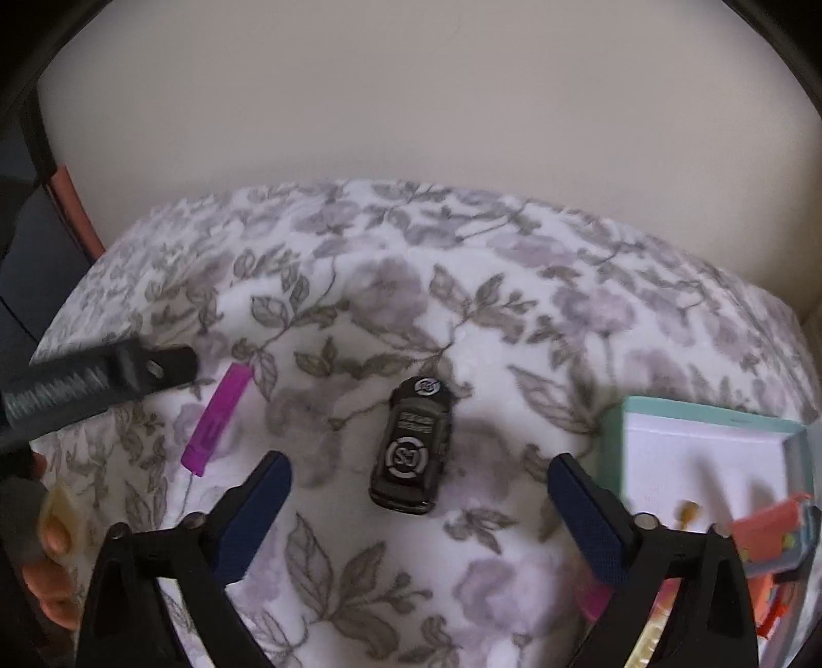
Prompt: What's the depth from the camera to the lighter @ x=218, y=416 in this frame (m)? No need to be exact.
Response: 0.17m or so.

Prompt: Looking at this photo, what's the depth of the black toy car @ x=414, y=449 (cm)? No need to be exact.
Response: Maybe 14cm.

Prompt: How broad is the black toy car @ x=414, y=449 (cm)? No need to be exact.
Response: Around 3cm, I'd say.

